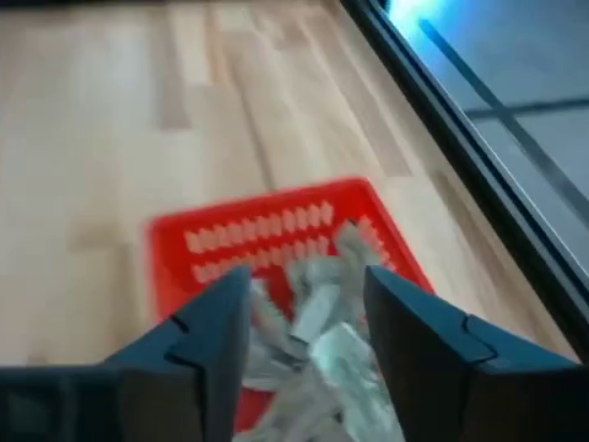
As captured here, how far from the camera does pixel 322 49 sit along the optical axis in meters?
0.383

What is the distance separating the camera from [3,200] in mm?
247

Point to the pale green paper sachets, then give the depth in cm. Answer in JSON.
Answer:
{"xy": [311, 322], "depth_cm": 18.7}

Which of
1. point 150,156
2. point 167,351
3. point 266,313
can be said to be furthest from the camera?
point 150,156

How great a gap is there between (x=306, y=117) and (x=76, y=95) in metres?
0.186

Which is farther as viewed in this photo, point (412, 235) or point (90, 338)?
point (412, 235)

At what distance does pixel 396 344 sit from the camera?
0.283 feet

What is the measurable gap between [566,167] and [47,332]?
180.0cm

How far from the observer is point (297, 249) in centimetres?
22.6

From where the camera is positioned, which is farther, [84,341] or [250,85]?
[250,85]

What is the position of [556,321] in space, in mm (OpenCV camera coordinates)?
(148, 56, 230)

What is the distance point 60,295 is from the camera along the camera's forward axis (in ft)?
0.702

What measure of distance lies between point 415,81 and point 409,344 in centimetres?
30.2

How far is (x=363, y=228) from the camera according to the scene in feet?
0.677

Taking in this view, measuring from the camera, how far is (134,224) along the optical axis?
0.806 feet

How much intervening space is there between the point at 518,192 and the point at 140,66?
1.029ft

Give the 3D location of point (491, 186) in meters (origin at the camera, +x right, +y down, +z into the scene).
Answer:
(0.130, -0.023, 0.269)

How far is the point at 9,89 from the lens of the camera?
1.020ft
